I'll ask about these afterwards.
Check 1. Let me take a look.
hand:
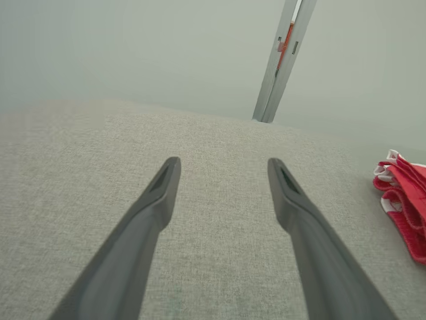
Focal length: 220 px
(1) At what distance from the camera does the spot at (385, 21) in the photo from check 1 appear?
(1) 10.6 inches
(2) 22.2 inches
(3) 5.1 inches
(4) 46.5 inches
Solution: 2
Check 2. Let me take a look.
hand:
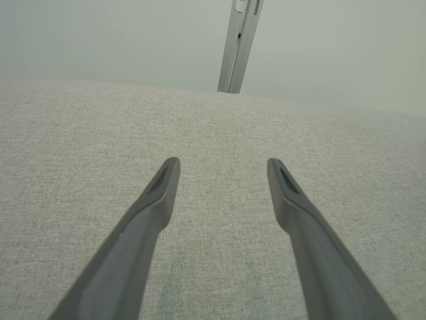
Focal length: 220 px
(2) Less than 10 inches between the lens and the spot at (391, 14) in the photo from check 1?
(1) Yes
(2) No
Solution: 2
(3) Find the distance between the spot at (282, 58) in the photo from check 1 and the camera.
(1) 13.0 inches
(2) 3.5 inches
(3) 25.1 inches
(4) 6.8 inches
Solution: 3
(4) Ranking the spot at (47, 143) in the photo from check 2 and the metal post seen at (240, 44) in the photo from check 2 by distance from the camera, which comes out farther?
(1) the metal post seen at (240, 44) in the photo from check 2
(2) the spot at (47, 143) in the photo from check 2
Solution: 1
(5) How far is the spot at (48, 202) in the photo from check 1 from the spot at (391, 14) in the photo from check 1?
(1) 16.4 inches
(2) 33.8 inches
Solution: 2
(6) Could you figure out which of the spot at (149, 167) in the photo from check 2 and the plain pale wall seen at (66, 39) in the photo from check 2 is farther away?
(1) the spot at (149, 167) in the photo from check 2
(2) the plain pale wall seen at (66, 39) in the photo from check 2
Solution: 2
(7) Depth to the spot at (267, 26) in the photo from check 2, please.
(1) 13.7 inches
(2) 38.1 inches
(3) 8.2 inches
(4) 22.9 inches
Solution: 4
